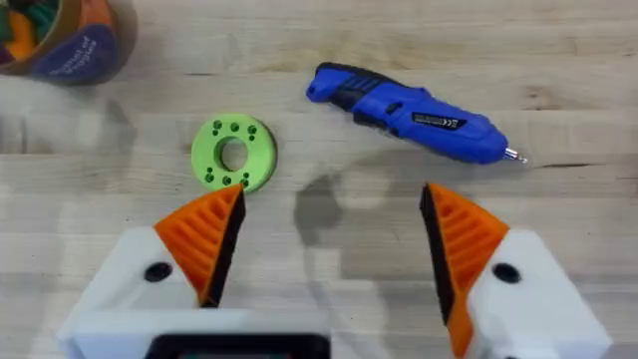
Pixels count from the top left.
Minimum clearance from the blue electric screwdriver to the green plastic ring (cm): 5
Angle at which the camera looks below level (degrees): 84
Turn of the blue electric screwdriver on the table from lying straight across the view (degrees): 22
